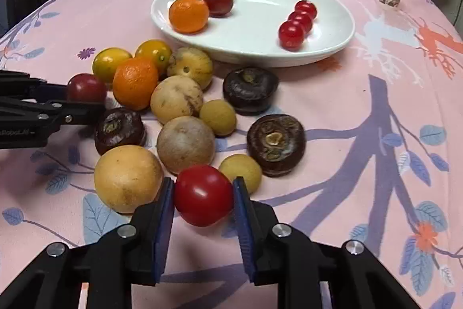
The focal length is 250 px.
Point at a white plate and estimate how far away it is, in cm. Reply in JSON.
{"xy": [242, 37], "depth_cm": 26.7}
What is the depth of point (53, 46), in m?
0.303
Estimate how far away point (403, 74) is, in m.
0.222
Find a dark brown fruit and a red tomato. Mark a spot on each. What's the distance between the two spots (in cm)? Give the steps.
Dark brown fruit: pixel (275, 140), depth ≈ 15.9 cm
Red tomato: pixel (203, 196), depth ≈ 10.8 cm
Gap in the image plane ≈ 5.3 cm
Depth gap = 15.9 - 10.8 = 5.1 cm
Straight-line distance = sqrt(gap in the image plane^2 + depth gap^2) = sqrt(5.3^2 + 5.1^2) = 7.4 cm
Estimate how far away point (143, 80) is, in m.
0.189
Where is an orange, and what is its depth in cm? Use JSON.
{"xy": [189, 12], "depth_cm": 25.1}
